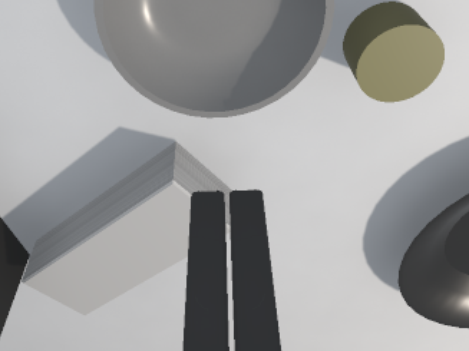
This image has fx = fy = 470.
The picture puts the point at (143, 109) at a depth of 0.210 m.
The bowl at (214, 1) and the block at (122, 234) differ in depth, and the closer of them is the bowl.
The cylinder at (392, 52) and the bowl at (214, 1) sit about 0.069 m from each other.
In the real scene, the block at (122, 234) and the point at (116, 243) are separated by 0.008 m, point to point.
distance from the point at (408, 62) to the point at (316, 76) is roughly 0.040 m
The cylinder at (392, 52) lies at roughly 0.173 m from the camera.
A straight line from the point at (284, 174) to the point at (287, 60) would be 0.073 m long.
Comparing the point at (284, 174) with the point at (205, 29), the nearer to the camera is the point at (205, 29).
